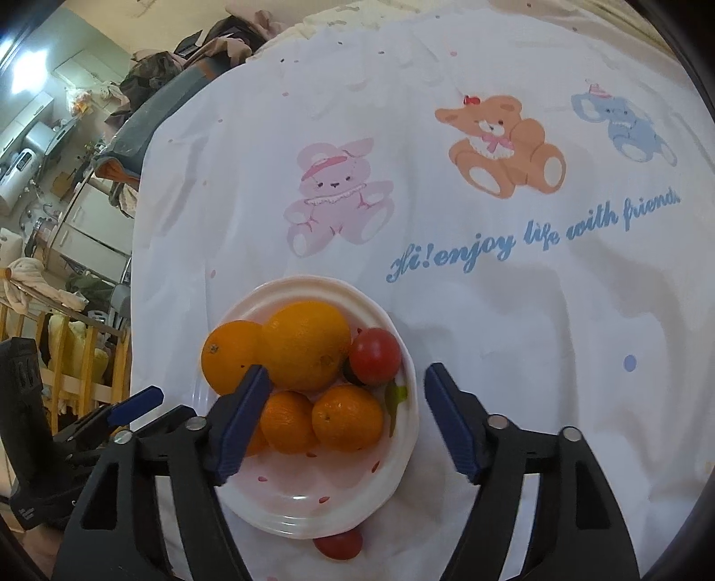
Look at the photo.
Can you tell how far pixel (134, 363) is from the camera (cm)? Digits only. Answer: 28.0
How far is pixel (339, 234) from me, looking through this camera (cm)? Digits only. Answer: 23.0
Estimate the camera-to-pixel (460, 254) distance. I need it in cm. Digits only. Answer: 17.0
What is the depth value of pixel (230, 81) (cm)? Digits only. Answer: 45.0
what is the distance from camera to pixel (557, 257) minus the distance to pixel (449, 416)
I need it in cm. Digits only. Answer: 5.4
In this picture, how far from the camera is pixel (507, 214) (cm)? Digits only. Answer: 16.3
